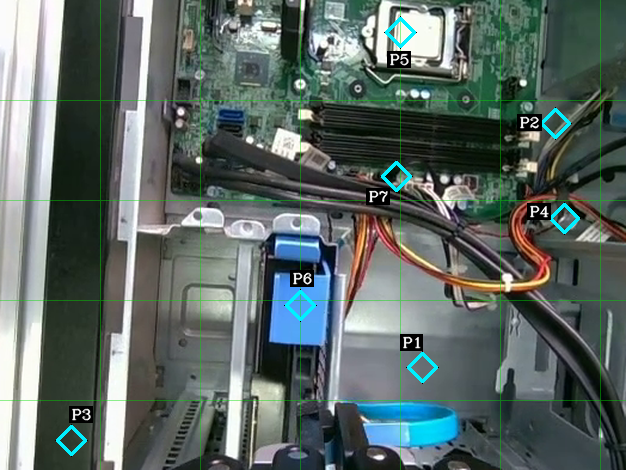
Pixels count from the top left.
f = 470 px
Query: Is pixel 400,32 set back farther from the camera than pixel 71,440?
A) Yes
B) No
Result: A) Yes
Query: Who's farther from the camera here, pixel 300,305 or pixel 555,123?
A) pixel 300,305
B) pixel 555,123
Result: B) pixel 555,123
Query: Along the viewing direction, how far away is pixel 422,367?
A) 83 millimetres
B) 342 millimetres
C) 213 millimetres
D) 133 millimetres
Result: B) 342 millimetres
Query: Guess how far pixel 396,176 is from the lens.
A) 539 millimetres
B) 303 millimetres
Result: B) 303 millimetres
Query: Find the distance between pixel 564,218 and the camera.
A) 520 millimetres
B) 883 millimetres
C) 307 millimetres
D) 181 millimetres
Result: C) 307 millimetres
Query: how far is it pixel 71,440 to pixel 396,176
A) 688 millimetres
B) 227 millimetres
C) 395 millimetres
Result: B) 227 millimetres
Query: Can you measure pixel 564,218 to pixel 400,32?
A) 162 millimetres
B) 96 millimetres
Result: A) 162 millimetres
